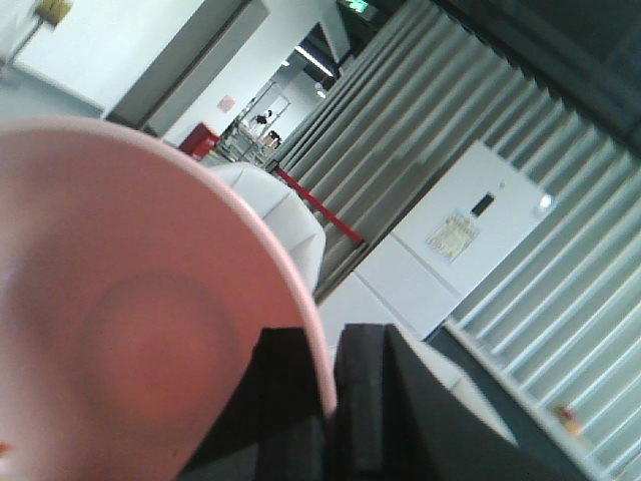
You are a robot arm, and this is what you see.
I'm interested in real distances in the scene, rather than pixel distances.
The estimated distance from point [72, 141] to point [288, 276] is 5.9 cm.
The range from the camera to point [72, 141] is 11.3 cm.
The z-distance from the camera to point [468, 447] is 7.1 cm.
A string stretched from point [225, 195] to point [387, 329] would measure 4.6 cm.
